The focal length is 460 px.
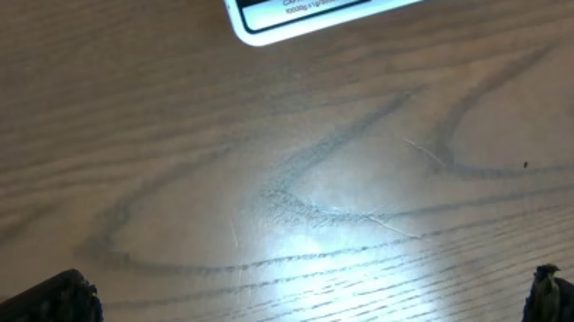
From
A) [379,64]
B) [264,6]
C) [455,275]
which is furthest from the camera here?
[455,275]

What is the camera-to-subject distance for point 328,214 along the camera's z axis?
27.5cm

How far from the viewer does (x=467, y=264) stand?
0.918ft

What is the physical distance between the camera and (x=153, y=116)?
10.48 inches

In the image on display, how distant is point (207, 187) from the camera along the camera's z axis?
0.898 feet

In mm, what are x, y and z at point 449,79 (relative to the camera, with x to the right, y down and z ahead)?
(93, -47, 258)

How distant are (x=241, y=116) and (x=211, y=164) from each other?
0.033 m

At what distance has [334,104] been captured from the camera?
26.2 centimetres

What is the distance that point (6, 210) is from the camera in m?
0.279

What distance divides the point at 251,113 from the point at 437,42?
0.113 m

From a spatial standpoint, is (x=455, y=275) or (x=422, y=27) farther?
(x=455, y=275)

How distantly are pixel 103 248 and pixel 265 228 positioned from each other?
97mm

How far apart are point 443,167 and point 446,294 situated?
0.080 metres

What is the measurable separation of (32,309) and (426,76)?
0.227m

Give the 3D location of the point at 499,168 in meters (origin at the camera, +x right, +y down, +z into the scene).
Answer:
(0.126, 0.005, 0.268)

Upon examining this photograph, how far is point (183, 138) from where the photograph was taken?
0.269 metres

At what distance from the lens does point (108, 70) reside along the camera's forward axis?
0.262 meters

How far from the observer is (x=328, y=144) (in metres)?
0.267

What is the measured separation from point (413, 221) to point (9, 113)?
0.790 feet

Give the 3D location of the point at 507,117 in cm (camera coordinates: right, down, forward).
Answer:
(12.9, -2.5, 26.1)

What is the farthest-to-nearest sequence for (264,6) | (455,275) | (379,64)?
(455,275), (379,64), (264,6)
